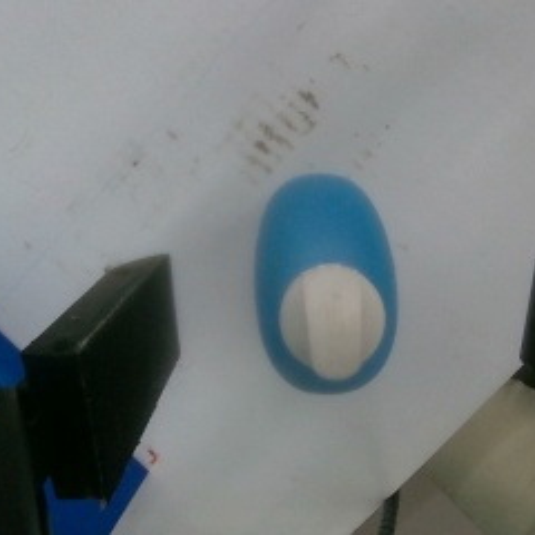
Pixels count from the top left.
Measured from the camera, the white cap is 140mm away.
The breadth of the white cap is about 31mm.
